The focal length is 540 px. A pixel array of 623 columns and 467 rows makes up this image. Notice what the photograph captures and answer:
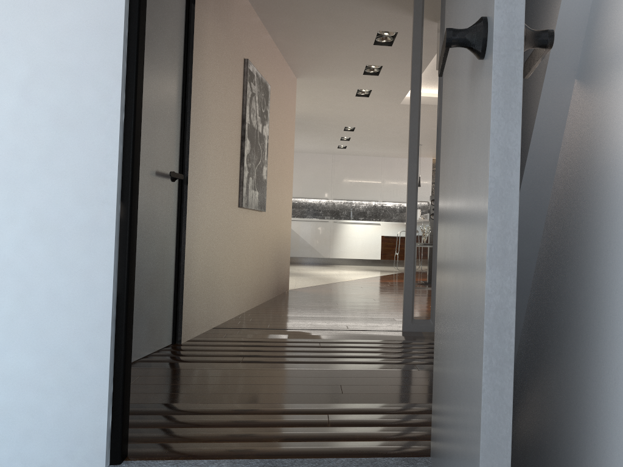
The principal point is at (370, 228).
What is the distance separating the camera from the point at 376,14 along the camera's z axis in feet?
14.5

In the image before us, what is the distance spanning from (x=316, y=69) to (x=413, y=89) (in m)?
2.44

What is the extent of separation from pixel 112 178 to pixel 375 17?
138 inches

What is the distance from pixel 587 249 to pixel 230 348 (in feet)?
8.41

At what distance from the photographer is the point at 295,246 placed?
11.7 meters

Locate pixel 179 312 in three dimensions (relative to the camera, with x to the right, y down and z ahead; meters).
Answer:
(-1.12, 0.49, 3.13)

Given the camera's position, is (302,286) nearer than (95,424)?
No

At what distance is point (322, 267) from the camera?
10.9 metres

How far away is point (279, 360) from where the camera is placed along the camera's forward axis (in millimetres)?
2807

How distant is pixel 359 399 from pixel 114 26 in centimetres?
159

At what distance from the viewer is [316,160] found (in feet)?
39.9

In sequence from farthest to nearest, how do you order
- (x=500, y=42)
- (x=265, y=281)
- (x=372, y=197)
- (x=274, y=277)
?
(x=372, y=197) > (x=274, y=277) > (x=265, y=281) > (x=500, y=42)

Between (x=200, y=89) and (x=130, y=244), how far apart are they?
2.01 m

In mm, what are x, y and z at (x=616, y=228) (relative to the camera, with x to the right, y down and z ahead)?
(332, 0, 722)

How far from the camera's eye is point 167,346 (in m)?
3.04

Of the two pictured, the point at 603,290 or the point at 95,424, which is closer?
the point at 603,290

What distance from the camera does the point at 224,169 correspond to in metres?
3.80

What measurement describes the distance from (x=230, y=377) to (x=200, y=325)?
1.08m

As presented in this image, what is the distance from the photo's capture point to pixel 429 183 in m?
3.84

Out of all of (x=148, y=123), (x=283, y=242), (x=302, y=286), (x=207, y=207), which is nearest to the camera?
(x=148, y=123)

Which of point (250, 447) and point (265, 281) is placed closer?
point (250, 447)

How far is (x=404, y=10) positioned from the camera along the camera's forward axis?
4315 millimetres

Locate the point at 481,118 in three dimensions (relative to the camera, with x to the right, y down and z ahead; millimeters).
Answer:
(164, -161, 789)
